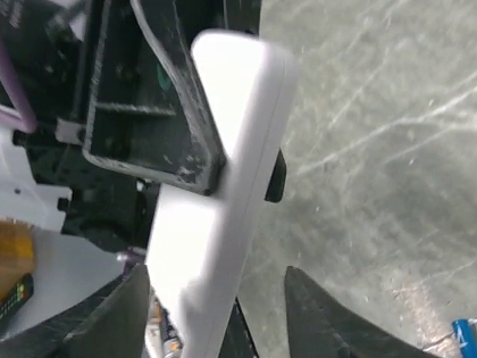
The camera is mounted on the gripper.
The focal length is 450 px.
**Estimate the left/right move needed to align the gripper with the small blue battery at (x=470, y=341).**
6.2 inches to the right to line up with the small blue battery at (x=470, y=341).

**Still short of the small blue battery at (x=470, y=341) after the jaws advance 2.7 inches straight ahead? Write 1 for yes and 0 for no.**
0

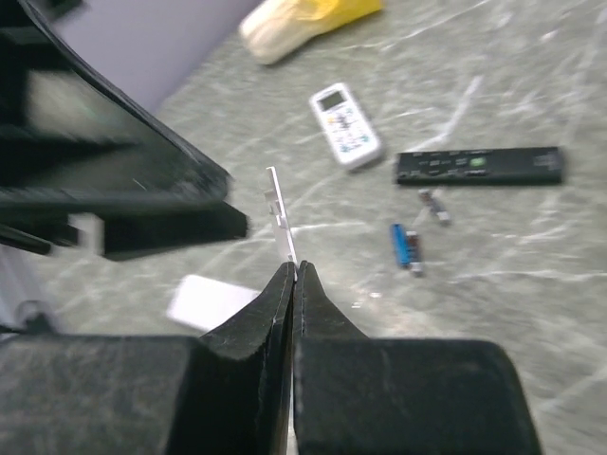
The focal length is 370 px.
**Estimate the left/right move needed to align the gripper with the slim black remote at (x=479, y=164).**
6.5 inches to the right to line up with the slim black remote at (x=479, y=164).

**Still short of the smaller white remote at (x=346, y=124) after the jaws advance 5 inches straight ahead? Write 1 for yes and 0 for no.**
1

